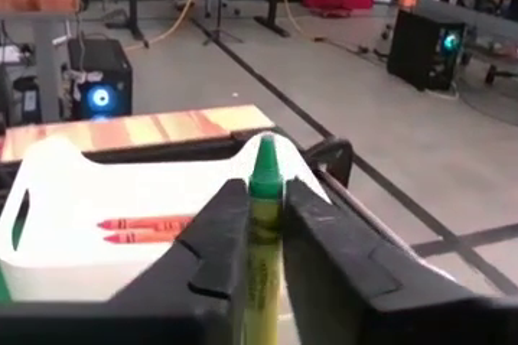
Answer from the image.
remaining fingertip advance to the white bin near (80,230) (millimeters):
181
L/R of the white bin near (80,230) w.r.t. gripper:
left
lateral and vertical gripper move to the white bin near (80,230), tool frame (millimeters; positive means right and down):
[-113, 125]
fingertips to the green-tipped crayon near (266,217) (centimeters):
0.8
